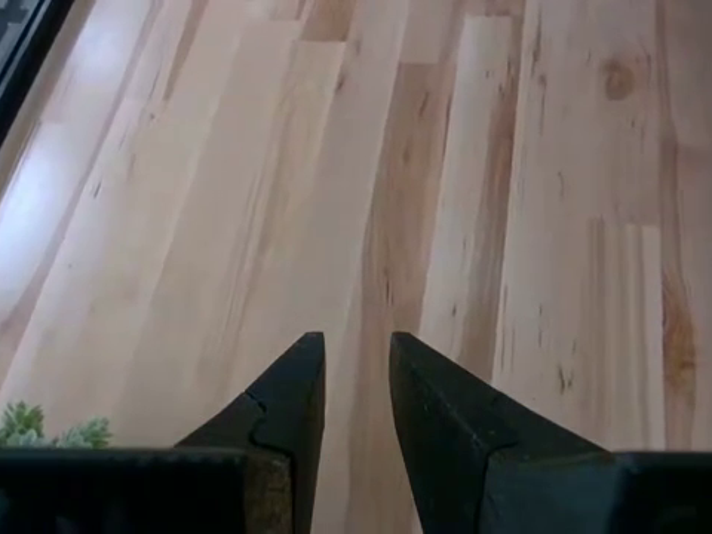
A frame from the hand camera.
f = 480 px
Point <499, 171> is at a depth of 0.33 meters.
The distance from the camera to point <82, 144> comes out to 0.37 meters.
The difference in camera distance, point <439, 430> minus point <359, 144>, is -0.27 meters.
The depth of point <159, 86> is 0.39 meters.
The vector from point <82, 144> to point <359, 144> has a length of 0.23 meters.
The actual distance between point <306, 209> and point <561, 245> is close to 0.16 meters.
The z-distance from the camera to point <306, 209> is 0.33 meters.
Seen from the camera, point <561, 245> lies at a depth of 0.30 meters.
